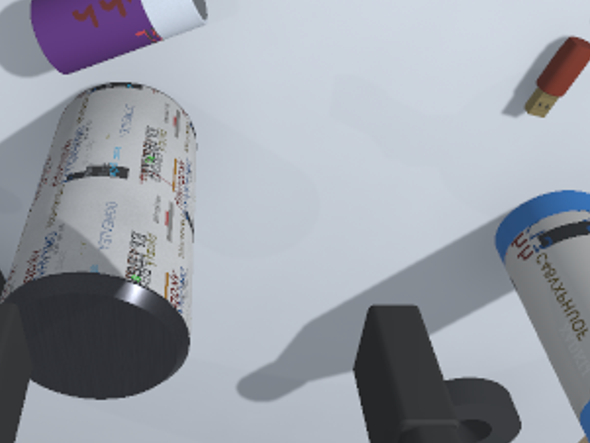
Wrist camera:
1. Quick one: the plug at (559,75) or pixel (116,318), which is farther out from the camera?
The plug at (559,75)
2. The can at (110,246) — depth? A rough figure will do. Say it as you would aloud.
Eight inches
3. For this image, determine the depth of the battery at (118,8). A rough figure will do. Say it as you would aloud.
Nine inches
